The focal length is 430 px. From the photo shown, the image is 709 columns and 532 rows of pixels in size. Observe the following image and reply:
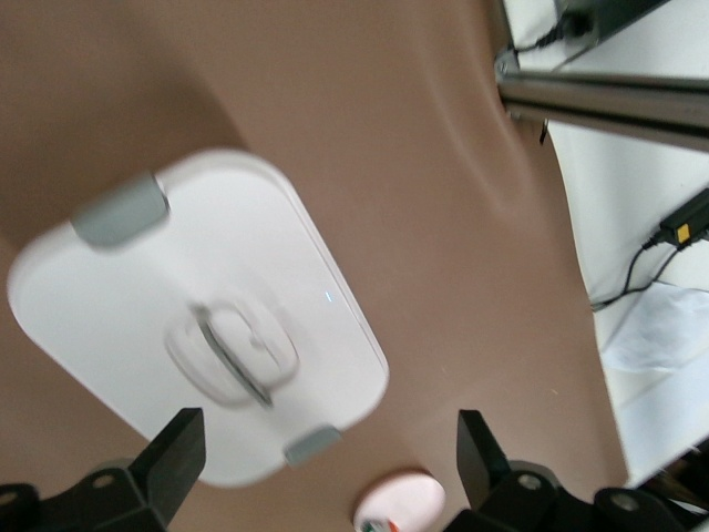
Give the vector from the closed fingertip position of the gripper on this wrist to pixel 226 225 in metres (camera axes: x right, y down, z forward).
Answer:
(-0.093, -0.098, 0.173)

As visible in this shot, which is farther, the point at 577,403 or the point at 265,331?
the point at 577,403

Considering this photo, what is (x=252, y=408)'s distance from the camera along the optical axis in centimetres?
42.5

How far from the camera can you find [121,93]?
1.336 ft

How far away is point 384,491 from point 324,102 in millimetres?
674

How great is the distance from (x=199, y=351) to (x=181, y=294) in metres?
0.061

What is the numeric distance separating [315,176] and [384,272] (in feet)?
0.547

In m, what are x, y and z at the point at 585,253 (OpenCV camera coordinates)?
(0.377, -0.029, 0.708)

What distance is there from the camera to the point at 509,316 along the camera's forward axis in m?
0.708

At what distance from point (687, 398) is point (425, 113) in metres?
1.032

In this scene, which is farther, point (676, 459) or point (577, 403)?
point (676, 459)

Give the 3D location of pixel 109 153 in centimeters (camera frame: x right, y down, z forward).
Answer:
(-24.9, -11.7, 42.6)

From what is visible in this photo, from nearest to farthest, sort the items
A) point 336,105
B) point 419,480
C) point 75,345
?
point 75,345 → point 336,105 → point 419,480

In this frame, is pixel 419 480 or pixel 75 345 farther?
pixel 419 480

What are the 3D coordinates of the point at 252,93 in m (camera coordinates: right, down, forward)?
(-0.110, -0.184, 0.444)

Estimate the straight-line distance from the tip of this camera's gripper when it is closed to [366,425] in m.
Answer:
0.579

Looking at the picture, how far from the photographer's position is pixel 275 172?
0.338 m

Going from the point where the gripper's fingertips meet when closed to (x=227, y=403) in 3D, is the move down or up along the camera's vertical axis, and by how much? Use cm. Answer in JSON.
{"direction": "down", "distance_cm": 6.7}

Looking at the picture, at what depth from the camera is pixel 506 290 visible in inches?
26.81

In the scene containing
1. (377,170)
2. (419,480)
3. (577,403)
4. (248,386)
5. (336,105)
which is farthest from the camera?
(577,403)

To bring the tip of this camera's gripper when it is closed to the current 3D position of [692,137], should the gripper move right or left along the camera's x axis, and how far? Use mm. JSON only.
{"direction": "right", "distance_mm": 255}

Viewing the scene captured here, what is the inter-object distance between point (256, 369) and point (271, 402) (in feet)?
0.128

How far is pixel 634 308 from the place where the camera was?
2.673ft

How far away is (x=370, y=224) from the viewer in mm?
553

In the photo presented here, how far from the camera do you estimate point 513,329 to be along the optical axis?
0.725 m

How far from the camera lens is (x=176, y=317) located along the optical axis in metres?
0.359

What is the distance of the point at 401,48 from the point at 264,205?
265mm
